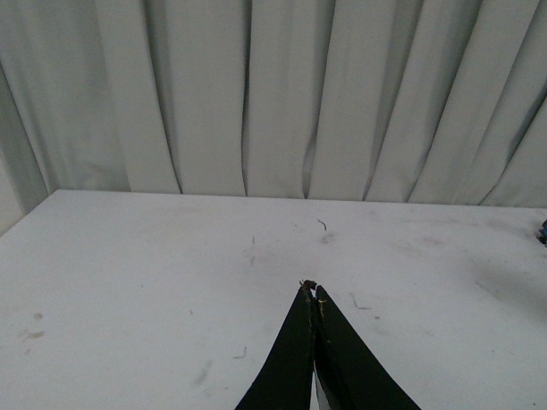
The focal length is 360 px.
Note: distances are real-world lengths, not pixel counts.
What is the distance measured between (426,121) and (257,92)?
283mm

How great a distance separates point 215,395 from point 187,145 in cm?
40.6

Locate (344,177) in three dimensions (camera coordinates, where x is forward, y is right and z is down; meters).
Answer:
(0.652, 0.130, -0.051)

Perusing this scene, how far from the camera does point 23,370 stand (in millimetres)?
366

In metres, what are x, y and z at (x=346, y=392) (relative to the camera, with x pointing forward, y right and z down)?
(0.063, 0.013, 0.034)

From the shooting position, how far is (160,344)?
0.399 m

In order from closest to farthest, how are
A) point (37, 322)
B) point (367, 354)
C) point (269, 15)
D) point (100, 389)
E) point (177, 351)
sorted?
point (367, 354) < point (100, 389) < point (177, 351) < point (37, 322) < point (269, 15)

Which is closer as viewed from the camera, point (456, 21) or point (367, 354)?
point (367, 354)

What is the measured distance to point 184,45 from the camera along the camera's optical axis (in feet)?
1.706

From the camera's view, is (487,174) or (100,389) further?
(487,174)

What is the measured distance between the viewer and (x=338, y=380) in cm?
6.8

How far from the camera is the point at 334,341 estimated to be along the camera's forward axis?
0.075 meters

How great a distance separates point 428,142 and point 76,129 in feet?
1.998

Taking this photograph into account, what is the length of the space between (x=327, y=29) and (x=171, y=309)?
0.443 m

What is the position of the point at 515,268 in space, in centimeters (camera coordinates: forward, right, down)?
(54.0, 37.2, 9.8)

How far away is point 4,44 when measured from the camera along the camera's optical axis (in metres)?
0.530

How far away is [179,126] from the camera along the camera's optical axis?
594 mm

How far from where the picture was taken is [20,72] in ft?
1.814

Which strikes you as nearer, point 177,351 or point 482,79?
point 177,351

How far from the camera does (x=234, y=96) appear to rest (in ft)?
1.840

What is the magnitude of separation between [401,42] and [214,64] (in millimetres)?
279

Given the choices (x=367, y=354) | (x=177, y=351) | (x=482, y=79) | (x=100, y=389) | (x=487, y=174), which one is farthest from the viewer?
(x=487, y=174)

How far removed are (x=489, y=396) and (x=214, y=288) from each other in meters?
0.335
